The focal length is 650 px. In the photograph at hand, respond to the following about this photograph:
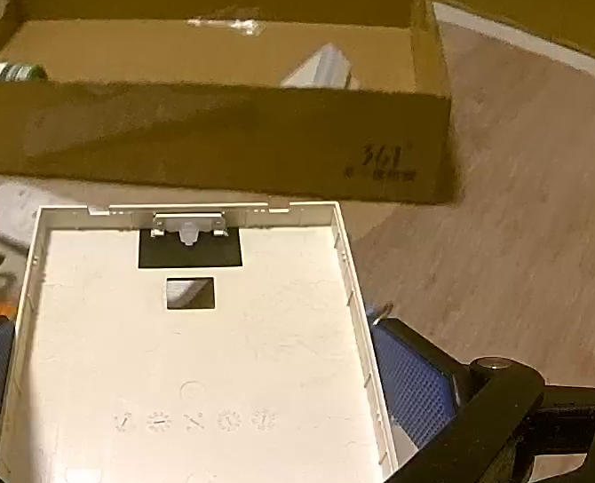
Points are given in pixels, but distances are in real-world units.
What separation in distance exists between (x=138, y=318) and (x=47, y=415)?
1.23 inches

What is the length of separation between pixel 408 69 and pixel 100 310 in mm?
354

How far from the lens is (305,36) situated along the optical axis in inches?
19.09

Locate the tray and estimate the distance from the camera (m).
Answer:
[160,132], 0.329 m

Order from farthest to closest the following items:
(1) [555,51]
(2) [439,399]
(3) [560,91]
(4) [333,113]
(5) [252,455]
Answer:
1. (1) [555,51]
2. (3) [560,91]
3. (4) [333,113]
4. (5) [252,455]
5. (2) [439,399]

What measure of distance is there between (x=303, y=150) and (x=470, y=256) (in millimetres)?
98

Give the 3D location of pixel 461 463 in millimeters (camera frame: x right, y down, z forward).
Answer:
(20, 26, 73)

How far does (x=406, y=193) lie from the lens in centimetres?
34.3

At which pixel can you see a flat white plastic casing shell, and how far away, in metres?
(195, 353), 0.143 metres

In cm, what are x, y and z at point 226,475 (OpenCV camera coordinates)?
(-1.3, 4.6, 12.4)

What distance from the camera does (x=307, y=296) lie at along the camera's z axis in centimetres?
15.7

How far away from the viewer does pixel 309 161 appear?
33.4 cm

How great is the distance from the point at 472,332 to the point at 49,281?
0.20m

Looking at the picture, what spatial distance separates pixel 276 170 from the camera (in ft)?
1.11

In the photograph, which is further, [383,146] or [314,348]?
[383,146]

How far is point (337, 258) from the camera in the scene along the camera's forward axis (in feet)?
0.54

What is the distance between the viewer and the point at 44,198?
33.0 cm

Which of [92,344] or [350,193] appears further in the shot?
[350,193]

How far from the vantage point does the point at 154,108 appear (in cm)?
31.8
